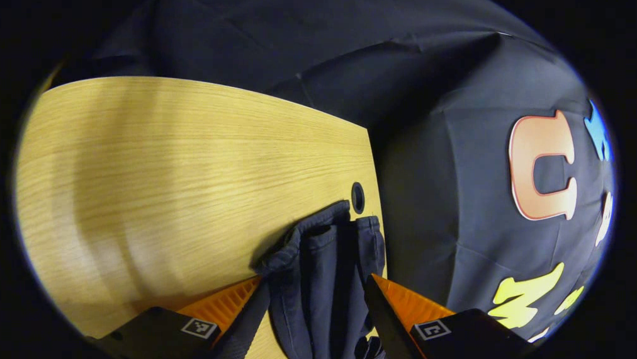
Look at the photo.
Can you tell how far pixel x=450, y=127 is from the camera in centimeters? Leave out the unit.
33.9
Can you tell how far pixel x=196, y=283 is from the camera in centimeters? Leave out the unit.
8.5
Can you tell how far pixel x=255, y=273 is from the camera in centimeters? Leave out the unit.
12.3
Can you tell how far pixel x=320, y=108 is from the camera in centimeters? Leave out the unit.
50.1
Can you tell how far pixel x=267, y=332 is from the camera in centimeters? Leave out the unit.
11.3
